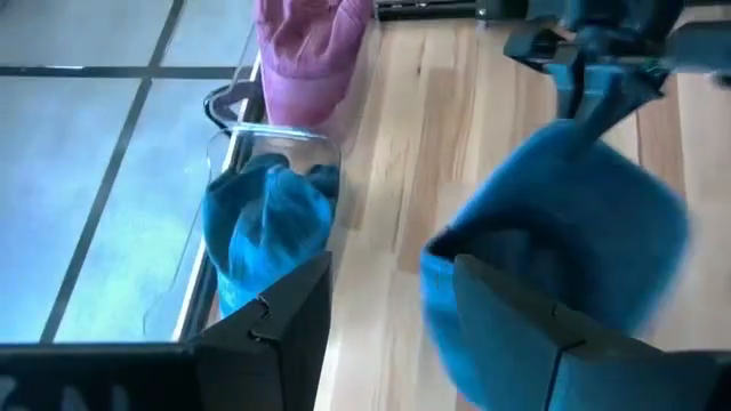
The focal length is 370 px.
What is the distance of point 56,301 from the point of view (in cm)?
156.5

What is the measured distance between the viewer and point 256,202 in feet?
1.330

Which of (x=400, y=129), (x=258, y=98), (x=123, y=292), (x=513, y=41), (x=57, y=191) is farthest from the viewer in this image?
(x=57, y=191)

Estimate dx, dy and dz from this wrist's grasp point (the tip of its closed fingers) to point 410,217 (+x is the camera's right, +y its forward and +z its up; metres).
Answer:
(0.043, 0.356, 0.009)

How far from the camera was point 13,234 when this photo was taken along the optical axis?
1.745 m

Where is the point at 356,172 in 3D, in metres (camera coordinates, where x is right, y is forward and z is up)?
(-0.015, 0.503, 0.049)

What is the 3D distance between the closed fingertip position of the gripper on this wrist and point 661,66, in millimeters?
259

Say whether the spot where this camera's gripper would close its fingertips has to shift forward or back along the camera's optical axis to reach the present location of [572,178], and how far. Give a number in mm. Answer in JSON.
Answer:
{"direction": "forward", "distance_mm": 192}

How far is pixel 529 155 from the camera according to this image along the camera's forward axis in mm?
288

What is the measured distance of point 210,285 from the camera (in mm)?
488

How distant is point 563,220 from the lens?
310 millimetres

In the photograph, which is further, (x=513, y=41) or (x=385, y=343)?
(x=385, y=343)

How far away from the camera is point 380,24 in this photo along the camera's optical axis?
0.576 meters

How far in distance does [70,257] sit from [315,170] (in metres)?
1.752

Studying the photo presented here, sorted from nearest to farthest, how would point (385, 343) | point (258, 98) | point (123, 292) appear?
point (385, 343) → point (258, 98) → point (123, 292)

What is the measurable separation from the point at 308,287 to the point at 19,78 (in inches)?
116.57

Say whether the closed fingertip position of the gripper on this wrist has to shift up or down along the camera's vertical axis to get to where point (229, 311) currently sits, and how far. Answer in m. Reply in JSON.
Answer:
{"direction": "down", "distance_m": 0.101}

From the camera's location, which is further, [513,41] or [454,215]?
[454,215]

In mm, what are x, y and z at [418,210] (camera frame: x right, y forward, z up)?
(63, 466, -2)

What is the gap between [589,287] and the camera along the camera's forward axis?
306 mm

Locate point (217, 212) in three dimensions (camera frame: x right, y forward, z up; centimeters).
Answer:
(-16.7, 40.8, -0.4)

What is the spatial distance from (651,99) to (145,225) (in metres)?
1.761

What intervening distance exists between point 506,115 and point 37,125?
247.0cm

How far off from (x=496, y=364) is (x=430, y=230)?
0.376 m

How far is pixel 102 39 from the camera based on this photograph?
2078 millimetres

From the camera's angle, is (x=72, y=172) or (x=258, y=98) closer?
(x=258, y=98)

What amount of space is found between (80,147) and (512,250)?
7.221ft
